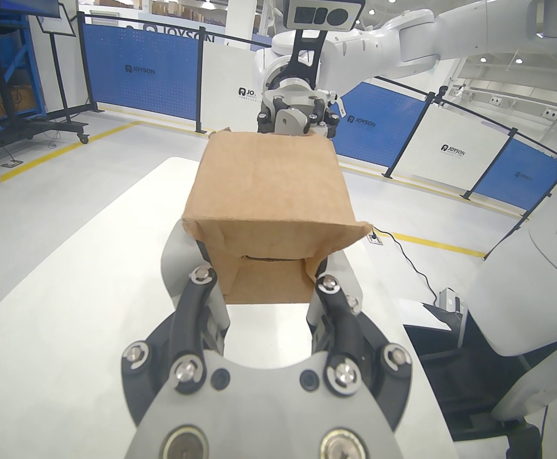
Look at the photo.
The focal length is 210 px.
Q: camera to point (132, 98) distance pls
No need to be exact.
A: The camera is 271 centimeters from point (132, 98).
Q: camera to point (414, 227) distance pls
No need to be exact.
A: The camera is 208 centimeters from point (414, 227).
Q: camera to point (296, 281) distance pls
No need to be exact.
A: The camera is 13 centimeters from point (296, 281).
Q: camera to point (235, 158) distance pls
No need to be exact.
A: The camera is 11 centimeters from point (235, 158).
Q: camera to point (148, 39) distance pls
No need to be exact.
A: The camera is 229 centimeters from point (148, 39).
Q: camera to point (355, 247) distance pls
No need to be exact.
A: The camera is 53 centimeters from point (355, 247).
